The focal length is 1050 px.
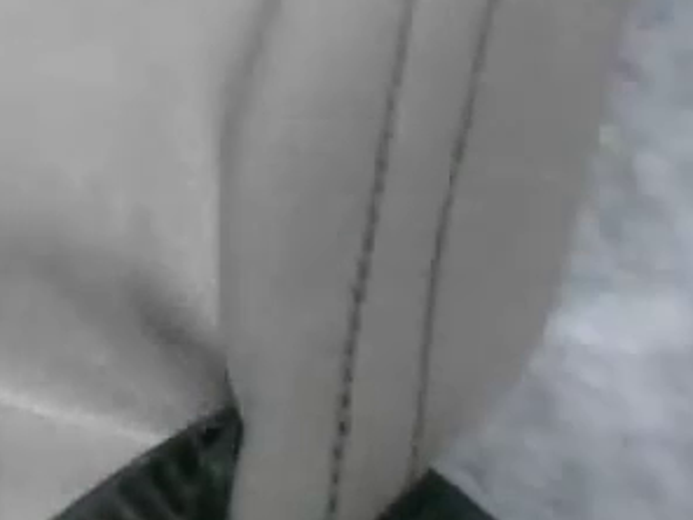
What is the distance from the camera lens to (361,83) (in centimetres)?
12.0

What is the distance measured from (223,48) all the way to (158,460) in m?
0.05

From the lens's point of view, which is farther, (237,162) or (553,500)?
(553,500)

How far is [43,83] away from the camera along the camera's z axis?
0.406 ft

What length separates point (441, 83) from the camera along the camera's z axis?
0.12 meters

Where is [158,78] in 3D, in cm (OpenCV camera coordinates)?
(-2.2, -2.1, 12.3)

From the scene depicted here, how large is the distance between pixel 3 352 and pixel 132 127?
36mm

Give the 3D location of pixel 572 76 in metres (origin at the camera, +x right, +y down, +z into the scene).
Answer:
(0.026, -0.021, 0.122)

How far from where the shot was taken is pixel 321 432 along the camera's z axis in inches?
5.02

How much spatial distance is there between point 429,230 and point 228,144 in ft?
0.09

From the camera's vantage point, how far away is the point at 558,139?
12.5 centimetres

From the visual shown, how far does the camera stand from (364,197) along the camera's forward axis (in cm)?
12.4

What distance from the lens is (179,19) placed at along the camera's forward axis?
12.0cm

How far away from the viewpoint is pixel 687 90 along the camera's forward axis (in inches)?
5.09

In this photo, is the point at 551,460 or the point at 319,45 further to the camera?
the point at 551,460

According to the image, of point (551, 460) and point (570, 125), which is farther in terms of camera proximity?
point (551, 460)

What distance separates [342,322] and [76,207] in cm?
3.6

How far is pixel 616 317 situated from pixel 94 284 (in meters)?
0.07

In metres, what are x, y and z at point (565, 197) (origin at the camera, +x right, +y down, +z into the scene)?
(0.027, -0.008, 0.128)

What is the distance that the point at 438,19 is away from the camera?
0.12 m
